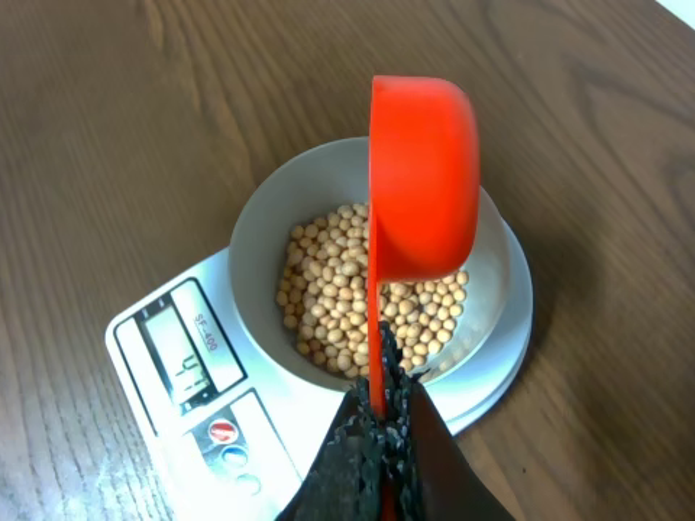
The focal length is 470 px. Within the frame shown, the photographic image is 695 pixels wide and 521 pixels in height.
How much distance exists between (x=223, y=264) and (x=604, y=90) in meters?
0.288

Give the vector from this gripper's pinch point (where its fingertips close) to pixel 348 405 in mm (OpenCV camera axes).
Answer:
(-5, -7, -6)

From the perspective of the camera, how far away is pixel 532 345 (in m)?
0.260

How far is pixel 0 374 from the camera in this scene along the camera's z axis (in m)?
0.280

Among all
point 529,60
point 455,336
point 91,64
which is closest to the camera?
point 455,336

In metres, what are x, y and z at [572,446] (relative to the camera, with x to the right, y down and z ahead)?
(0.117, 0.097, 0.238)

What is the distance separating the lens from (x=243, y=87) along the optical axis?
350 mm

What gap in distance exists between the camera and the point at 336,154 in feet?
0.736

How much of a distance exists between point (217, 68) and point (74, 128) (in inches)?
4.40

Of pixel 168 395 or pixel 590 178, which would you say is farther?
pixel 590 178

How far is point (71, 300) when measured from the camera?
294 millimetres

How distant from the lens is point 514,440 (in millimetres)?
241

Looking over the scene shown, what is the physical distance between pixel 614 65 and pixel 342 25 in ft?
0.683

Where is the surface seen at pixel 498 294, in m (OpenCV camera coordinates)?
(0.062, 0.014, 0.190)

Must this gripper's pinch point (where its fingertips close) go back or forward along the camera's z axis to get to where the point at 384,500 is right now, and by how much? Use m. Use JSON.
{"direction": "back", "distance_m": 0.033}

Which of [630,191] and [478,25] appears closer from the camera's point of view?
[630,191]

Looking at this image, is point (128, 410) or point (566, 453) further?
point (128, 410)

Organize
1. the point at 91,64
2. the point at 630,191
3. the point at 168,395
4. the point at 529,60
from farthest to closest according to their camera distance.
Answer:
the point at 91,64
the point at 529,60
the point at 630,191
the point at 168,395

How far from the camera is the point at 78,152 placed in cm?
33.9

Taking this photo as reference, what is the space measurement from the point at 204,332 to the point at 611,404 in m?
0.222

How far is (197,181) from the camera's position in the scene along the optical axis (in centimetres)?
32.1

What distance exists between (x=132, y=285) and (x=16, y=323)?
0.233 ft

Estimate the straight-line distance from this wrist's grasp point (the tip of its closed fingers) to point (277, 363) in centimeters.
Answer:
9.2

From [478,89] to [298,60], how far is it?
0.136 metres

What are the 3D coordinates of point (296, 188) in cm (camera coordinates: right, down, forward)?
(-2.5, -3.5, 23.0)

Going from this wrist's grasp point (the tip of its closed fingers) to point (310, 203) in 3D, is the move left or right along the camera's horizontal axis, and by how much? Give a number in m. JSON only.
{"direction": "left", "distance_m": 0.023}

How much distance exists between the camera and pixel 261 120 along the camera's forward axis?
0.337 meters
